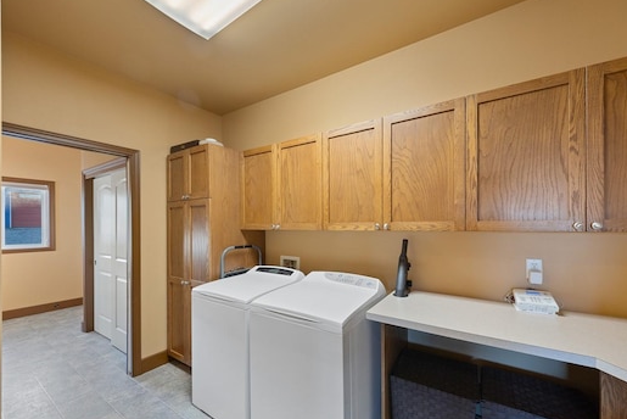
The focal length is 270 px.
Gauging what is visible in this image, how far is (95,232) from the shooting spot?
3612mm

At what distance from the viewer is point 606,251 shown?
126 centimetres

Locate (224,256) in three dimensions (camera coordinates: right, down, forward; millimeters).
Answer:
(-766, 430, 2459)

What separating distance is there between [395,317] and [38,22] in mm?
2892

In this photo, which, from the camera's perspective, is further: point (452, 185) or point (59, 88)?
point (59, 88)

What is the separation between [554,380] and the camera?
1.33 meters

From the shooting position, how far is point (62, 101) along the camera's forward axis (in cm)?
231

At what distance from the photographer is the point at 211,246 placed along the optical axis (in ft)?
7.84

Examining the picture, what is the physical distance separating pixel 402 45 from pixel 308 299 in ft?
6.33

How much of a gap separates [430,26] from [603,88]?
1.08 metres

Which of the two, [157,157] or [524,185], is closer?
[524,185]

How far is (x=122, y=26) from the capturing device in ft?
6.49

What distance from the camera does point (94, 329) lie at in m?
3.62

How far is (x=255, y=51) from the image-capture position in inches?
84.1

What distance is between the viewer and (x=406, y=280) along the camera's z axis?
1684mm

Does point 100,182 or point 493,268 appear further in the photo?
point 100,182

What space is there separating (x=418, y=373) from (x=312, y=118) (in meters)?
2.17

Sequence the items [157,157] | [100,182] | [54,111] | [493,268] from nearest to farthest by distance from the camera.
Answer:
[493,268] < [54,111] < [157,157] < [100,182]

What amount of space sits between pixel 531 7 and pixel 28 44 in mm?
3357

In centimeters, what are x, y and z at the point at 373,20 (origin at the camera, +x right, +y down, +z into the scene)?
(40, -122, 176)

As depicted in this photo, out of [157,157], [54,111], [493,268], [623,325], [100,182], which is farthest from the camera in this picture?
[100,182]

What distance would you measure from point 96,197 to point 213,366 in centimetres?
286

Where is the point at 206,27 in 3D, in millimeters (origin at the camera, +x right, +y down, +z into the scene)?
(-670, -1170, 1884)
